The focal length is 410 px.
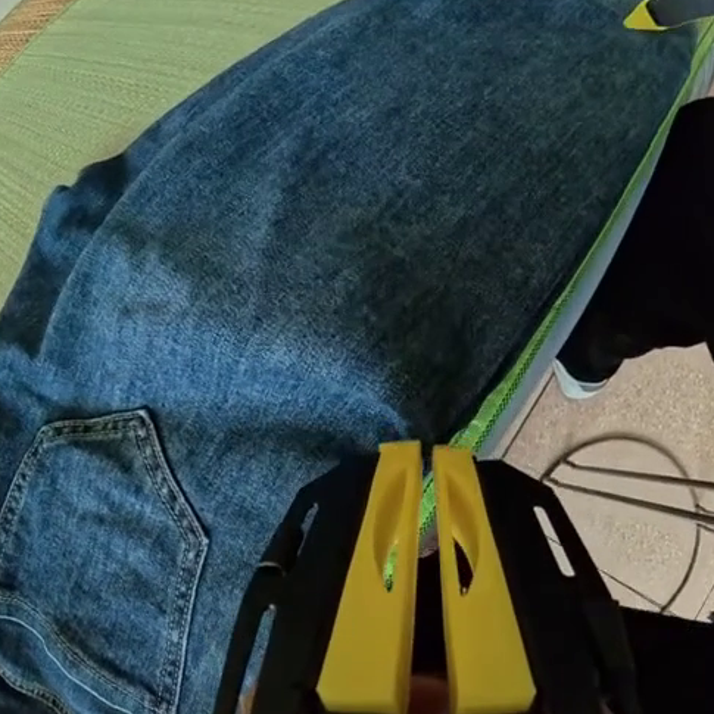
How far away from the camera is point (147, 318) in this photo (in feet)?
0.976

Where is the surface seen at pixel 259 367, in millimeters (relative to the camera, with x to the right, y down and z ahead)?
(-63, 5, 270)

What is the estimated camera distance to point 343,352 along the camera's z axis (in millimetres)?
257

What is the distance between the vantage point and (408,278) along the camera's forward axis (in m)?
0.266

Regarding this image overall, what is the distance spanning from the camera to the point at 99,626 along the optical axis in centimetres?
24.2

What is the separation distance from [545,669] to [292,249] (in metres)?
0.275

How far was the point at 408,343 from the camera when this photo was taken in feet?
0.833

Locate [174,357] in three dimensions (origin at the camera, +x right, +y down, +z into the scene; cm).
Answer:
(-13.1, -0.5, 28.9)

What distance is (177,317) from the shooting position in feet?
0.958

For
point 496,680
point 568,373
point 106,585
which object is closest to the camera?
point 496,680

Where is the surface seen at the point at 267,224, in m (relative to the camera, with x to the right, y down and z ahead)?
(-0.064, -0.095, 0.293)

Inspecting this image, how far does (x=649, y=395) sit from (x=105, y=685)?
1.241 m

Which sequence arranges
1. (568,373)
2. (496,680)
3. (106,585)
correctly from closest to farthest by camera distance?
(496,680), (106,585), (568,373)

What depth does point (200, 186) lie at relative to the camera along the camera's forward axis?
1.032ft

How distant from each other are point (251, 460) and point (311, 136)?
245mm

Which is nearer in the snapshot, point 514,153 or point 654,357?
point 514,153

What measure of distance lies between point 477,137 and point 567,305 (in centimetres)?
14.3

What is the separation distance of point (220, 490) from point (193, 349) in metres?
0.099

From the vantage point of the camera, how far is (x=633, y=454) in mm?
912

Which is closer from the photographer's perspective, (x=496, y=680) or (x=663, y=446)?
(x=496, y=680)

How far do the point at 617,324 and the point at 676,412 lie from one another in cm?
63.5

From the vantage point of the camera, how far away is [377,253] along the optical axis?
27.4 cm
